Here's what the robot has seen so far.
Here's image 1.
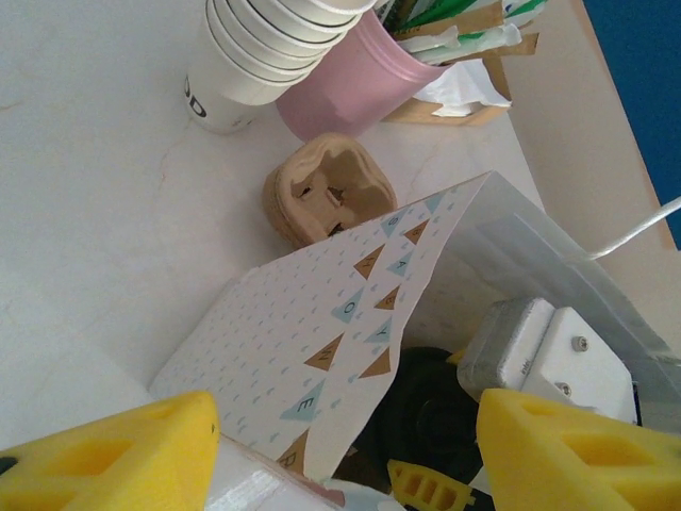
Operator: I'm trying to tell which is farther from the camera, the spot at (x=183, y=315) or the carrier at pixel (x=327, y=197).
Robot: Between the spot at (x=183, y=315) and the carrier at pixel (x=327, y=197), the more distant from the lens is the carrier at pixel (x=327, y=197).
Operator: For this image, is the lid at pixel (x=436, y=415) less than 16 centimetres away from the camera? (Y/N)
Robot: N
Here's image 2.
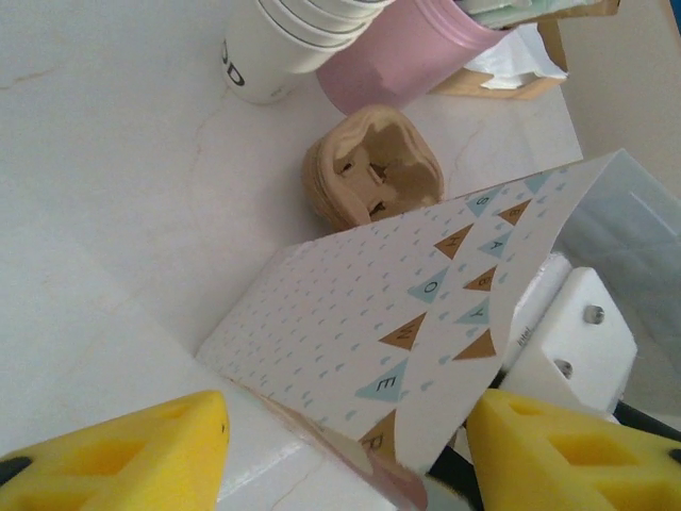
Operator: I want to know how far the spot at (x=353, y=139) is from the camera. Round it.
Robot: The estimated depth of the spot at (x=353, y=139) from the camera is 32 centimetres.
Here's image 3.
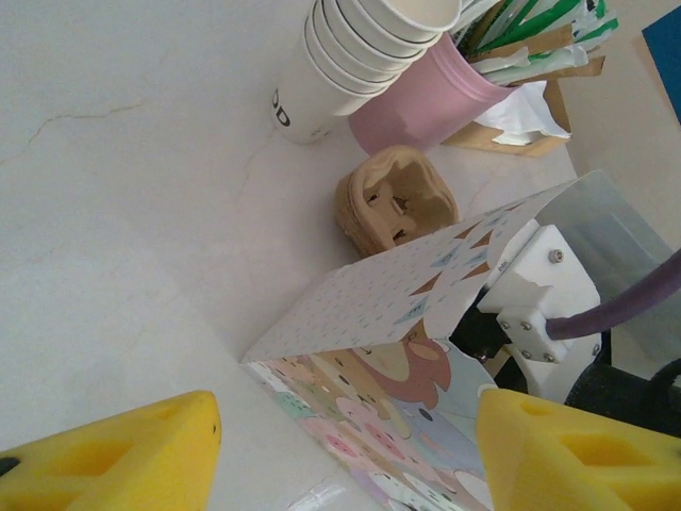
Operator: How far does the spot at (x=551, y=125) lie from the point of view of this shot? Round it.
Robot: From the lens, the spot at (x=551, y=125) is about 57 centimetres away.
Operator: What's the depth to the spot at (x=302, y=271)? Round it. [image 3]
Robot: As far as I can tell, the spot at (x=302, y=271) is 39 centimetres from the camera.
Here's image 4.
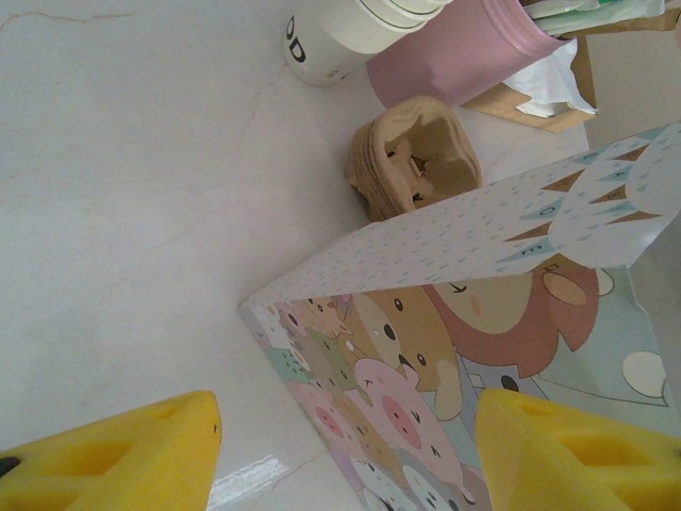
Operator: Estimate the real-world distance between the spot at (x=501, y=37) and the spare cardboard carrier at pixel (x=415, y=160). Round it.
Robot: Measured in 3D, the distance from the spot at (x=501, y=37) to the spare cardboard carrier at pixel (x=415, y=160) is 12 centimetres.
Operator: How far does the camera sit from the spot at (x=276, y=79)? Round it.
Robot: The camera is separated from the spot at (x=276, y=79) by 36 centimetres.
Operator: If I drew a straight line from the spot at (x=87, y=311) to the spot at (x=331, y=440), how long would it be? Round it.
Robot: As the crow flies, the spot at (x=87, y=311) to the spot at (x=331, y=440) is 19 centimetres.
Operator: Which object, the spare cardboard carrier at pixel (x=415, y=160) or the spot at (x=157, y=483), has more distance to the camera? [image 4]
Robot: Of the two, the spare cardboard carrier at pixel (x=415, y=160) and the spot at (x=157, y=483), the farther is the spare cardboard carrier at pixel (x=415, y=160).
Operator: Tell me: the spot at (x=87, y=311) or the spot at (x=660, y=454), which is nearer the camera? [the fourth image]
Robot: From the camera's viewpoint, the closer of the spot at (x=87, y=311) and the spot at (x=660, y=454) is the spot at (x=660, y=454).
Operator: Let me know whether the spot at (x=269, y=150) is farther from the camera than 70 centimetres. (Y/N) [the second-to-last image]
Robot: N
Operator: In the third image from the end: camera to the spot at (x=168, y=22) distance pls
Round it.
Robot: In camera coordinates, the spot at (x=168, y=22) has a depth of 33 centimetres.
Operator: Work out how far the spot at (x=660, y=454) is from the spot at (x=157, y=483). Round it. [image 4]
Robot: The distance of the spot at (x=660, y=454) from the spot at (x=157, y=483) is about 8 centimetres.
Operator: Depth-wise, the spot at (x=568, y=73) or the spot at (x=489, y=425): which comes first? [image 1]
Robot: Between the spot at (x=568, y=73) and the spot at (x=489, y=425), the lens is nearest to the spot at (x=489, y=425).
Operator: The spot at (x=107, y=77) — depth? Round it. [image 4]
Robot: The camera is separated from the spot at (x=107, y=77) by 28 centimetres.
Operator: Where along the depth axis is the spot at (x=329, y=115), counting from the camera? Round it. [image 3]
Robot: Looking through the camera, the spot at (x=329, y=115) is about 37 centimetres away.
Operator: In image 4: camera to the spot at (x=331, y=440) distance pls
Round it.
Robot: The camera sees the spot at (x=331, y=440) at a depth of 31 centimetres.
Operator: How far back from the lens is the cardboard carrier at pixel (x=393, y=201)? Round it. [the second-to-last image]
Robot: Along the camera's viewing axis, the cardboard carrier at pixel (x=393, y=201) is 42 centimetres out.
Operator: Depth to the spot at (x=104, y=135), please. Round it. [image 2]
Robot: Relative to the camera, the spot at (x=104, y=135) sits at a depth of 30 centimetres.
